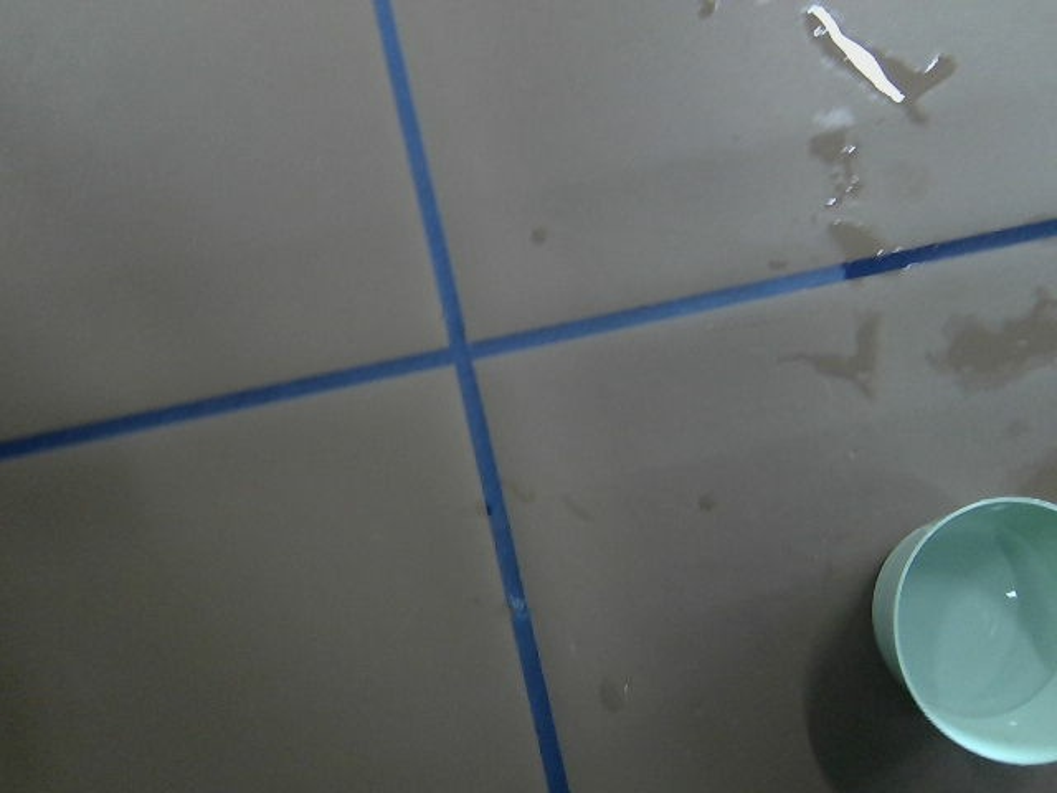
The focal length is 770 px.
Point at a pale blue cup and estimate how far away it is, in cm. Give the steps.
Location: (966, 587)
Endpoints: (964, 508), (964, 747)
Size in the image = 747 - 508 = 239 px
Actual size ≈ 11.4 cm
Depth = focal length × actual size / size in the image = 770 × 11.4 / 239 = 36.7 cm
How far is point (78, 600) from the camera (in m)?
0.373
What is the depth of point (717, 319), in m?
0.408
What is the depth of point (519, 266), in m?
0.407
